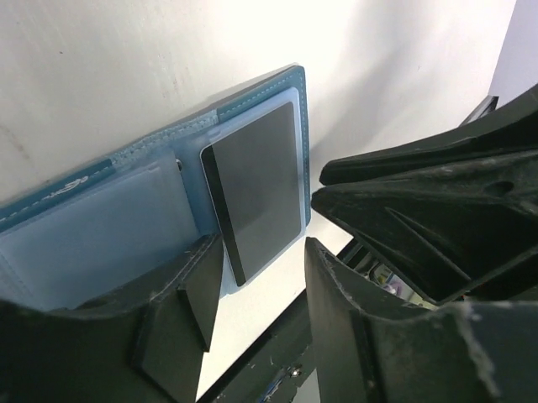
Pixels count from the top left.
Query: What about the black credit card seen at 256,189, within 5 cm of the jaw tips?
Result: yes
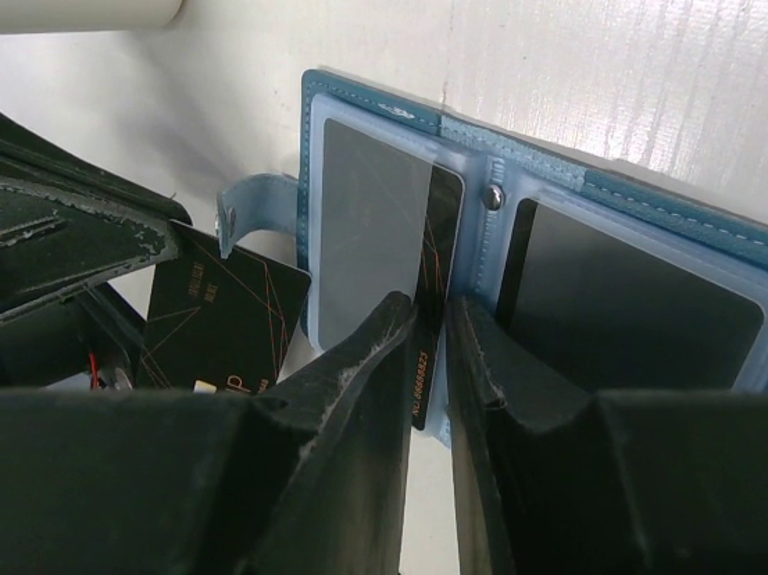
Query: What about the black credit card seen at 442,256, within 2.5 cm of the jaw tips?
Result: yes
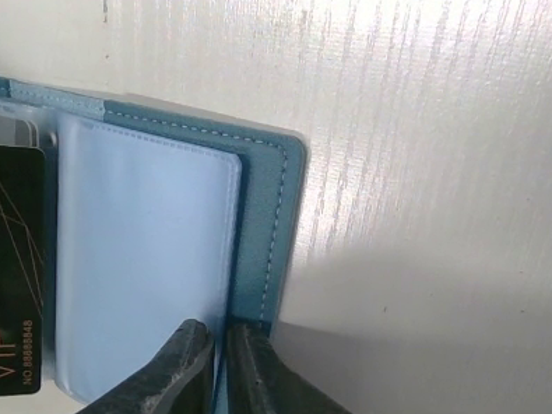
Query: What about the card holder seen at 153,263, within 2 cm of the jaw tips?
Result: no
